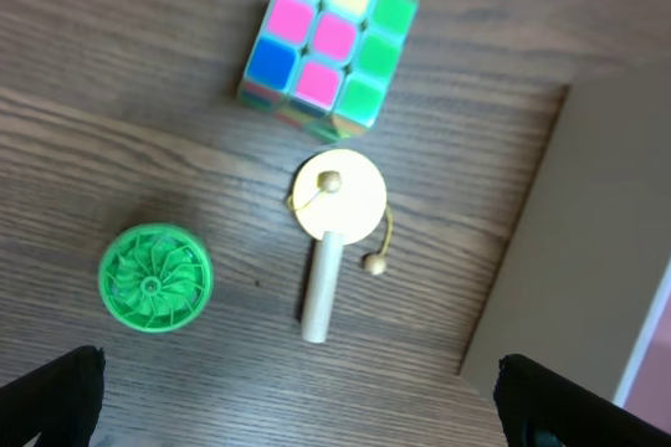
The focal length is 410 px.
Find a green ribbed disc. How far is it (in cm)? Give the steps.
Location: (155, 277)
Opposite edges: (97, 277), (211, 277)
Span in the image = 211 - 97 = 114 px
True span ≈ 5.1 cm
Distance = focal length × true span / span in the image = 410 × 5.1 / 114 = 18.3 cm
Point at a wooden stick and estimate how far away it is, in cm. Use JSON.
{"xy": [336, 211], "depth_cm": 21.1}
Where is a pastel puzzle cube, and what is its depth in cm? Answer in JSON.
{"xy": [328, 60], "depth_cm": 15.6}
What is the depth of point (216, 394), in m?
0.221
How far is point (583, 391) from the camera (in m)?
0.073
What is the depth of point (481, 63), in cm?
22.9
